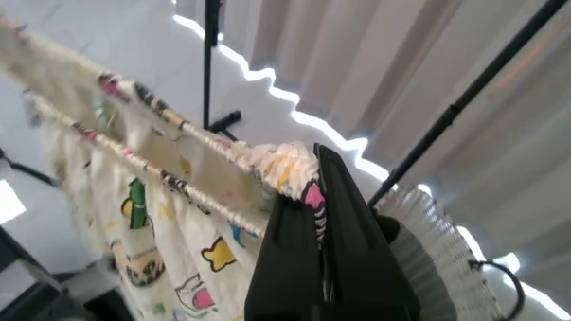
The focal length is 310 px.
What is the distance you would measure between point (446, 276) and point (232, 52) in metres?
1.470

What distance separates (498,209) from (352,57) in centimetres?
83.0

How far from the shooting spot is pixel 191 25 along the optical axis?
175.1 centimetres

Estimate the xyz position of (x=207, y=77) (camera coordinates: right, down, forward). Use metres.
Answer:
(-0.281, -0.301, 1.114)

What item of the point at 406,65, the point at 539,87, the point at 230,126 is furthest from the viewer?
the point at 230,126

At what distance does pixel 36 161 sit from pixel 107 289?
71.0cm

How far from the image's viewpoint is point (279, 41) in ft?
5.003

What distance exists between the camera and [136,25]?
1.658 metres

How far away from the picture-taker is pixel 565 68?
2.719ft

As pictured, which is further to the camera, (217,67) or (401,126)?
(217,67)

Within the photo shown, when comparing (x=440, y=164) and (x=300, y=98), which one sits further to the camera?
(x=300, y=98)

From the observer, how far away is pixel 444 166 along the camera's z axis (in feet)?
4.078

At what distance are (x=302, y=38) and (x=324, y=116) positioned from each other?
1.258ft

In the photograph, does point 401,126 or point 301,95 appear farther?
point 301,95

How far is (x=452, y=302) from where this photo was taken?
80.5 cm

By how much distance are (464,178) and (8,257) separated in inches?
52.72

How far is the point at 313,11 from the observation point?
1.298m

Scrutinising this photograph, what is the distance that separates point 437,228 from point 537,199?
51.9 cm

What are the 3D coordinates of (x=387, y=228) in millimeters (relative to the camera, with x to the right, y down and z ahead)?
(224, 150, 677)

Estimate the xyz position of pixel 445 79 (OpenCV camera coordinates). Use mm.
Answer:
(549, -280, 1058)

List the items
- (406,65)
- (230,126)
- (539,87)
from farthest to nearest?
(230,126) > (406,65) > (539,87)

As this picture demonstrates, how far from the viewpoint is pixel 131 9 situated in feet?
5.619

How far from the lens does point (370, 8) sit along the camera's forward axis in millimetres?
1117
